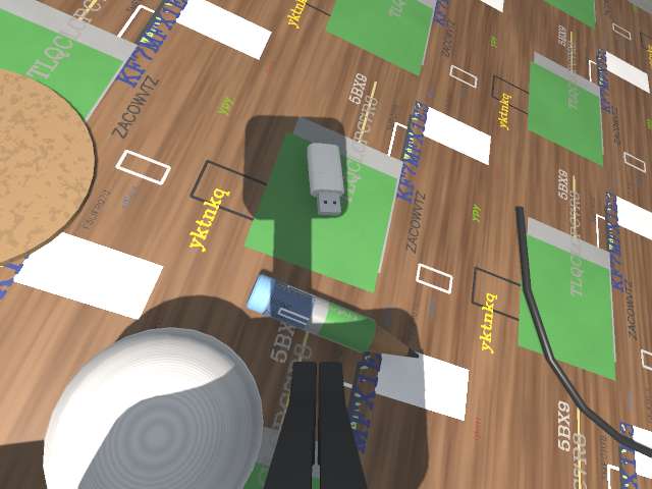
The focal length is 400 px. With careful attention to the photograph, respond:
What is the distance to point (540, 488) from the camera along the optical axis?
0.681 feet

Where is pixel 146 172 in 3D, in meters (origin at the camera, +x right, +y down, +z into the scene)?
(-0.089, -0.036, 0.199)

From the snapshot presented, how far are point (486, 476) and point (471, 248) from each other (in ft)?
0.405

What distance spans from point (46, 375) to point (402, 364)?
0.158 m

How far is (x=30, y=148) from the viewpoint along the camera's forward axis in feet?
0.595

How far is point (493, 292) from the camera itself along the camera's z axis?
0.241m

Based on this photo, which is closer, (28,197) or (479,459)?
(28,197)

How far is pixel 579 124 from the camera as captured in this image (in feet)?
1.070

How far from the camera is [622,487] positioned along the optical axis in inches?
8.79

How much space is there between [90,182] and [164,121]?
51 millimetres

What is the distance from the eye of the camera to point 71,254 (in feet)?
0.576

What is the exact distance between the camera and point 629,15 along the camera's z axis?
1.377 feet

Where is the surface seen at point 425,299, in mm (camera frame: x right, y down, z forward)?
(56, 31, 224)

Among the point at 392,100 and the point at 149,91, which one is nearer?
the point at 149,91

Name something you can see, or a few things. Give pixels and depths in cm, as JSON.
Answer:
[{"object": "ball", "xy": [156, 417], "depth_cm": 10.8}, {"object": "plug", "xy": [325, 177], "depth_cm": 21.9}, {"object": "marker", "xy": [322, 318], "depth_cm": 18.4}]

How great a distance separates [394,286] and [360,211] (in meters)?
0.047

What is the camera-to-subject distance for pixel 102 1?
0.224 metres

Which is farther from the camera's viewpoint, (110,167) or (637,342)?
(637,342)
